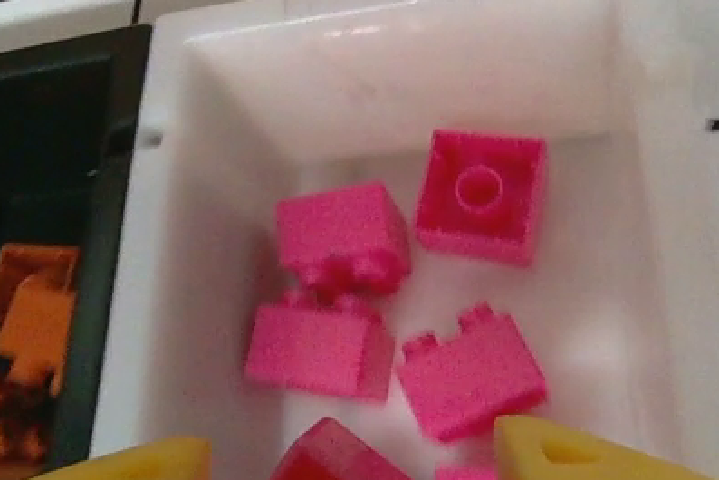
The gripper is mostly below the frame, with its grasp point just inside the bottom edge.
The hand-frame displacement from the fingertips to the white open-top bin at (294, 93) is 11 mm to the left, 12 mm up and 118 mm forward.
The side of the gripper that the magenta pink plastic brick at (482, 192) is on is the right.
